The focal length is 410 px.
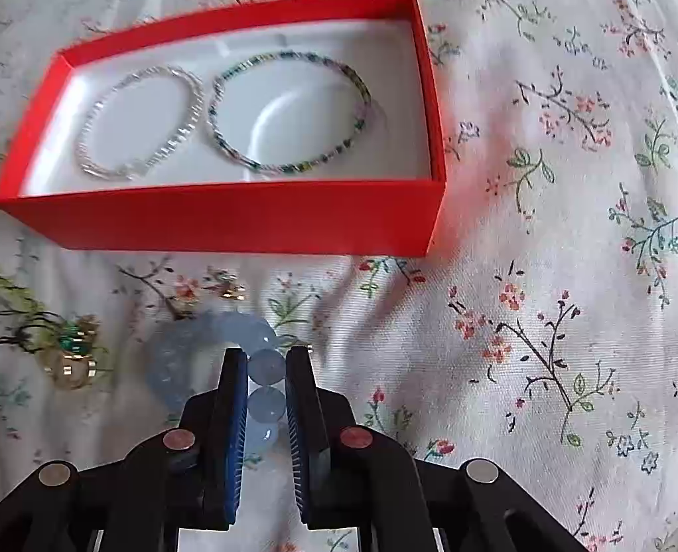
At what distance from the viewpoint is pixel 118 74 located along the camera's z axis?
0.527ft

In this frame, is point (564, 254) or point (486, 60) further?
point (486, 60)

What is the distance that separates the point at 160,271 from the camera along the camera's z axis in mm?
171

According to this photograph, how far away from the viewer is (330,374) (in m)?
0.156

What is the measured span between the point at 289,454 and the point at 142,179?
12.5 cm

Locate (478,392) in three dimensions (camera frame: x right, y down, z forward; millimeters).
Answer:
(54, 44, 145)

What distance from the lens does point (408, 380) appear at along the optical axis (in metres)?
0.151

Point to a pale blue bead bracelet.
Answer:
[199,340]

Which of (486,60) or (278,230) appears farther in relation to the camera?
(486,60)

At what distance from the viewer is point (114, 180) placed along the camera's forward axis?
0.148 meters

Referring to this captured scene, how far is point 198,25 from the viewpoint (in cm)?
15.0

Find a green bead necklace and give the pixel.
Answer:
[0,293]

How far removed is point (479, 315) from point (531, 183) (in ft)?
0.203

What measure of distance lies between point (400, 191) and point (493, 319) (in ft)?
0.224

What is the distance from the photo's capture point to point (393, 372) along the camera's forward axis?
153 mm

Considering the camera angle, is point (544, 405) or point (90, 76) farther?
point (90, 76)

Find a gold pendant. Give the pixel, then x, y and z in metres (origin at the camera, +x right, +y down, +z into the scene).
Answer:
(73,367), at (-0.127, 0.047, 0.166)

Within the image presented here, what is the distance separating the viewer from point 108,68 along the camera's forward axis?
160 millimetres

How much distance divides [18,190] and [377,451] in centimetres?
17.7

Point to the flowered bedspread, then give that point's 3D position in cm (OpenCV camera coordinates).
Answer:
(564,120), at (11.3, -7.2, 16.8)

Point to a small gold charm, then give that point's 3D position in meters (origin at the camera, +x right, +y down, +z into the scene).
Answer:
[229, 287], at (-0.045, 0.005, 0.167)

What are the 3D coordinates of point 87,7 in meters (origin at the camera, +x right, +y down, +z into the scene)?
(-0.190, -0.214, 0.226)
